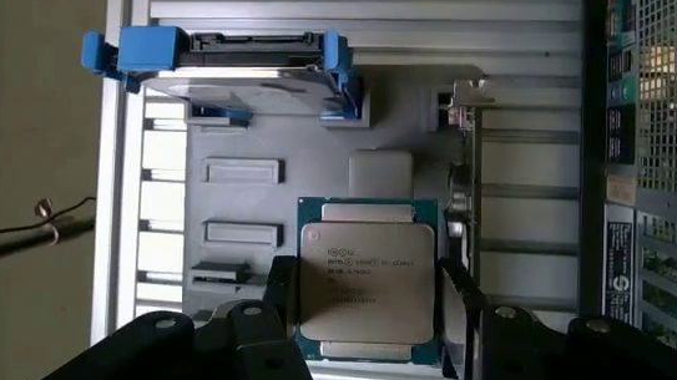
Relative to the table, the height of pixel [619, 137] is 1.3 inches.
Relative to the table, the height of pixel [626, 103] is 1.7 inches.
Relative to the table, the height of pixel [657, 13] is 3.0 inches.
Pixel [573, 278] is 0.0 inches above the table.
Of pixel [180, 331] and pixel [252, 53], pixel [252, 53] is lower.
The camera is 14.1 inches above the table.
